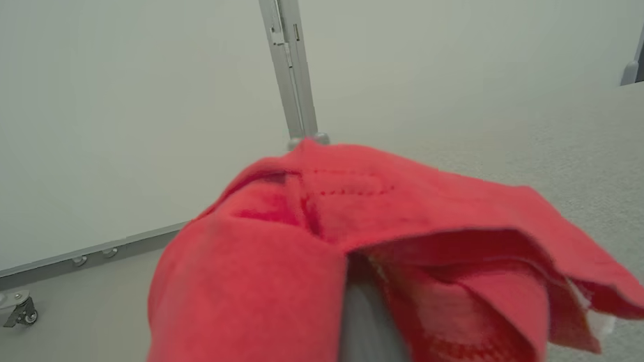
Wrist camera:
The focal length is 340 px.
Prompt: Between the surface at (422, 126) and the surface at (102, 345), which is further from where the shot was taken?
Response: the surface at (422, 126)

Prompt: how far between the surface at (558, 122) and the surface at (57, 200)
Give it in cm.
Response: about 103.1 cm

Prompt: How far does the camera sit from the surface at (573, 155)? Give it in cm.
Response: about 40.7 cm

Prompt: Find the depth of the surface at (57, 200). Give it in cm.
Response: about 79.2 cm

Prompt: Checking: how far is the surface at (71, 237) from my camera right now? Give it in cm.
Response: about 84.8 cm

Prompt: Distance of the surface at (495, 160) from the lens? Give it in cm.
Response: about 42.3 cm

Prompt: In this picture, how far from the camera is the surface at (558, 122)? Give it in cm.
Response: about 47.5 cm

Prompt: Report the point-to-point distance between the surface at (573, 155) and the surface at (102, 345). Give it in cm.
Response: about 91.1 cm

